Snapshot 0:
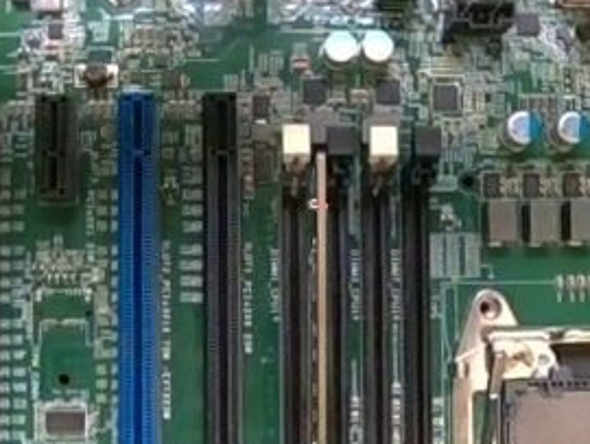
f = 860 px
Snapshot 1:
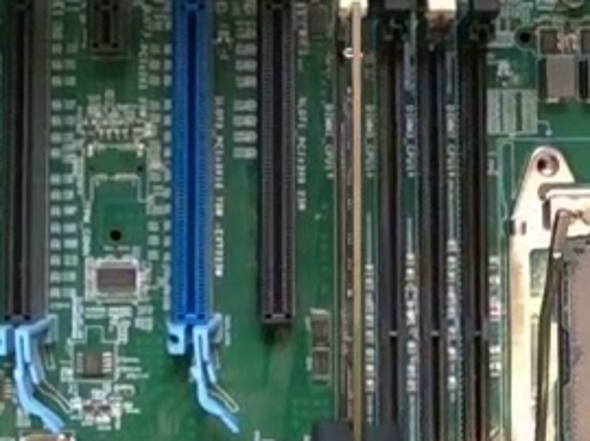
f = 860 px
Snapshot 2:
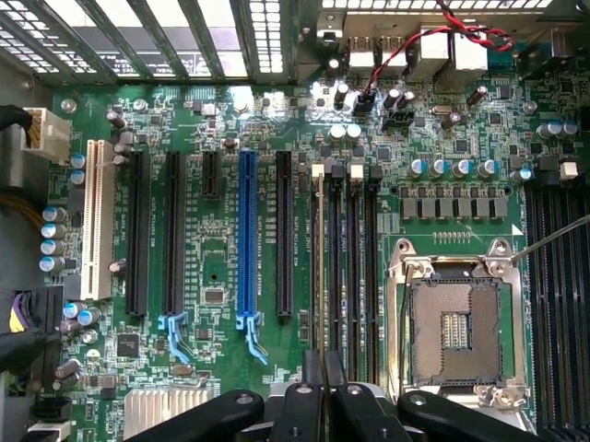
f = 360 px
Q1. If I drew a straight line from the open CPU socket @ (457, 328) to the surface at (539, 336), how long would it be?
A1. 4.7 centimeters

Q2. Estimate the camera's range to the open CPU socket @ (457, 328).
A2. 20.3 centimeters

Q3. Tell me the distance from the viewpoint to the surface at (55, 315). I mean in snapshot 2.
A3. 19.6 centimeters

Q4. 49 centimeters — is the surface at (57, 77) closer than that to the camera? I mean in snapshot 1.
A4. yes

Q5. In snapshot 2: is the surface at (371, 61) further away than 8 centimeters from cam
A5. yes

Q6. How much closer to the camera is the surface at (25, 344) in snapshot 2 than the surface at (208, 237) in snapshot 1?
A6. 6.5 centimeters

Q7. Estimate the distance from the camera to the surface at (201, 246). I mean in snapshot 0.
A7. 21.8 centimeters

